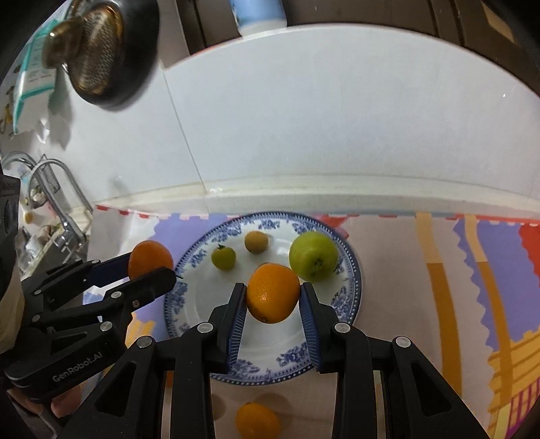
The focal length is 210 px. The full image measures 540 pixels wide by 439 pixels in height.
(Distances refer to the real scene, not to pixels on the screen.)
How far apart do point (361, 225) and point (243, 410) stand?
0.770 feet

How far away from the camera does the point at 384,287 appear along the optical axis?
188mm

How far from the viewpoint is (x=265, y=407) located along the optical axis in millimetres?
114

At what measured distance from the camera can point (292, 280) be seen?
0.107 m

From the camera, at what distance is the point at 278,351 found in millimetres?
159

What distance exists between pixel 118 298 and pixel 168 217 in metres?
0.288

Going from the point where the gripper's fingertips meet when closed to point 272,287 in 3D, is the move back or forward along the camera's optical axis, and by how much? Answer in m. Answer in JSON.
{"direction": "back", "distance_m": 0.027}

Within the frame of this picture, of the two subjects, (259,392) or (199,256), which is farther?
(199,256)

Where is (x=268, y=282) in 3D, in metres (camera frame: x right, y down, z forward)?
(-0.002, 0.025, 0.103)

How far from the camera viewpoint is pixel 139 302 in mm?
102

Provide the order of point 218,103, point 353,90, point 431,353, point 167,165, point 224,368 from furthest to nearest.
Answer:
1. point 167,165
2. point 218,103
3. point 353,90
4. point 431,353
5. point 224,368

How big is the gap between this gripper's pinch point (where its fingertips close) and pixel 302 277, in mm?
75

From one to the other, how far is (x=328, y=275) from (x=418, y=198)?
0.160 meters

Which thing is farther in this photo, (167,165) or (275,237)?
(167,165)

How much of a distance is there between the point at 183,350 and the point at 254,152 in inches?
9.45

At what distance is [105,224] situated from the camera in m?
0.304

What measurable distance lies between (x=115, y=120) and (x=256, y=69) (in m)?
0.262

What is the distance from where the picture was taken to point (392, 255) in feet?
0.692

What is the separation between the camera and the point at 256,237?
0.247m

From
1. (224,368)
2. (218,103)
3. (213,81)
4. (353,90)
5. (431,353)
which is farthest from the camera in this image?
(218,103)

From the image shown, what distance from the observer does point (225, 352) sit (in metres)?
0.065

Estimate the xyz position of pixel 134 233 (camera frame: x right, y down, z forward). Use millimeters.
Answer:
(-274, 2, 347)

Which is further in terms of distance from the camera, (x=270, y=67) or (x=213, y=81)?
(x=213, y=81)

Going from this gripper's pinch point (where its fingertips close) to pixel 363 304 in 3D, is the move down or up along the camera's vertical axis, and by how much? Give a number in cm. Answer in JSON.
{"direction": "down", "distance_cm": 3.4}

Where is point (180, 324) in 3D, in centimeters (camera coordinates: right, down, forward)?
(-9.8, 9.7, 18.8)

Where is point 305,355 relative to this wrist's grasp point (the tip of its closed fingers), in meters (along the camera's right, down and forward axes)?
(0.026, 0.064, 0.019)

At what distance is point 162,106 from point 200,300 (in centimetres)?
26.0
